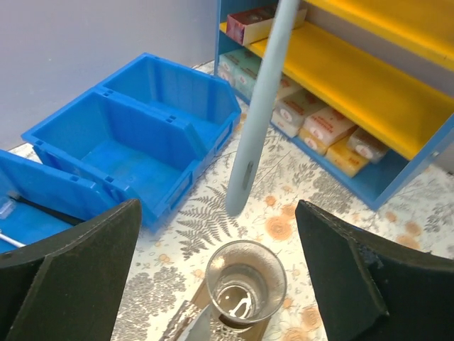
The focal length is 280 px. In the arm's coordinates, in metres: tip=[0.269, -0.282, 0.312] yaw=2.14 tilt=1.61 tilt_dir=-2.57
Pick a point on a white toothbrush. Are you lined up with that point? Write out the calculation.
White toothbrush: pixel (254, 129)
Where the gripper would land, going straight down: (202, 333)
Offset right in the picture ≈ 0.014 m
Offset up in the picture ≈ 0.018 m
Picture right, in the arm's axes = (cos(yaw), sin(yaw)) = (cos(2.14), sin(2.14)) = (-0.539, 0.842)
Picture up, in the arm's axes = (-sin(yaw), cos(yaw)) = (-0.842, -0.539)
Move = offset right · picture right + offset up · picture up = 0.014 · (-0.539, 0.842) + 0.018 · (-0.842, -0.539) = (-0.023, 0.002) m
Target = tip + move = (0.269, -0.282) + (-0.023, 0.002) = (0.246, -0.280) m
Length of the move = √((-0.023)² + 0.002²) = 0.023 m
Lined up (within 0.02 m)? 0.023 ≥ 0.02, so no
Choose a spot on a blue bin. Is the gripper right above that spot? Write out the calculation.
Blue bin: pixel (142, 134)
Where the gripper would land, going straight down: (202, 333)
Offset right in the picture ≈ -0.127 m
Offset up in the picture ≈ 0.308 m
Picture right, in the arm's axes = (cos(yaw), sin(yaw)) = (cos(2.14), sin(2.14)) = (-0.539, 0.842)
Picture up, in the arm's axes = (-sin(yaw), cos(yaw)) = (-0.842, -0.539)
Move = offset right · picture right + offset up · picture up = -0.127 · (-0.539, 0.842) + 0.308 · (-0.842, -0.539) = (-0.191, -0.273) m
Target = tip + move = (0.269, -0.282) + (-0.191, -0.273) = (0.078, -0.555) m
Length of the move = √((-0.191)² + (-0.273)²) = 0.333 m
Lined up (within 0.02 m)? 0.333 ≥ 0.02, so no
